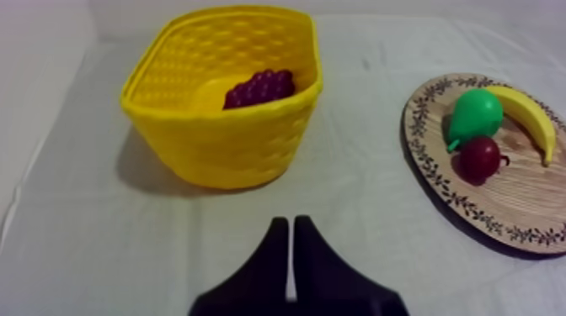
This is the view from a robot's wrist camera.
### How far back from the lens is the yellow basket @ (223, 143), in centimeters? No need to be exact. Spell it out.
Twenty-seven centimetres.

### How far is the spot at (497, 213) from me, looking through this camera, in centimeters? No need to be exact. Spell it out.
Thirty centimetres.

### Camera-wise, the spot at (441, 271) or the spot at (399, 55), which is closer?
The spot at (441, 271).

